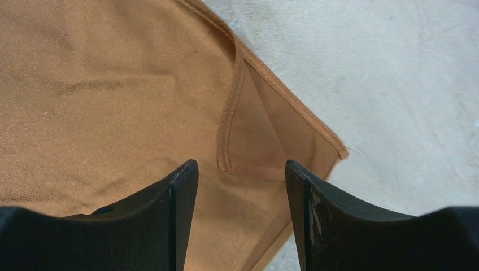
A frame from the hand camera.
<question>Measure the gap from the fingertips to the cloth seen at <140, 91>.</question>
<answer>about 0.083 m</answer>
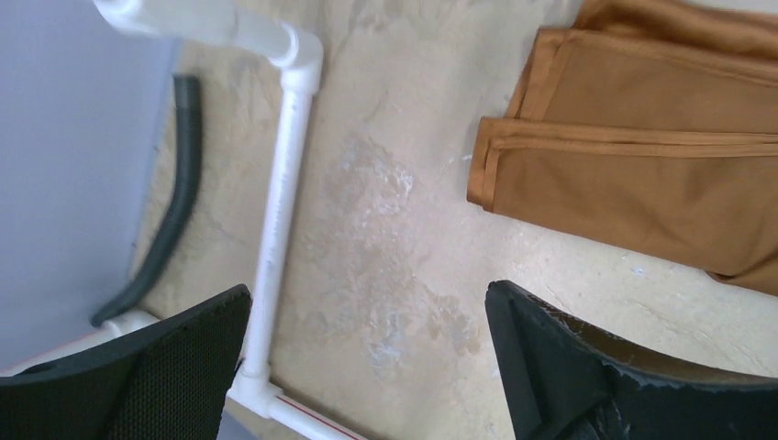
<question>Measure the gap from the fingertips to the cloth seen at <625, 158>.</question>
<answer>about 0.212 m</answer>
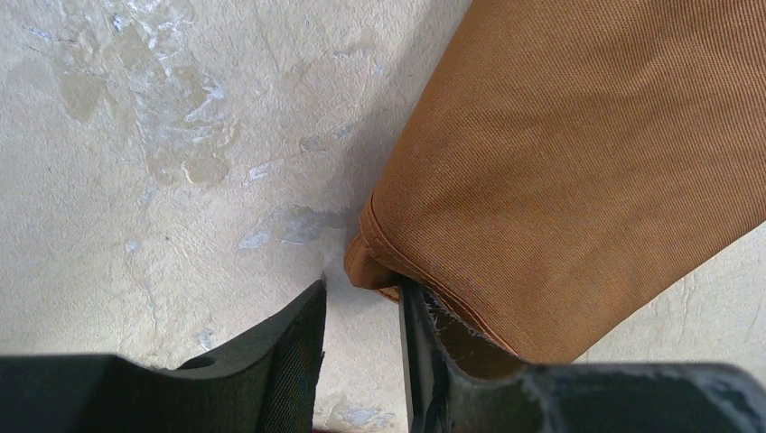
<question>Measure the gap from the fingertips to the cloth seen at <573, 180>.</question>
<answer>about 0.080 m</answer>
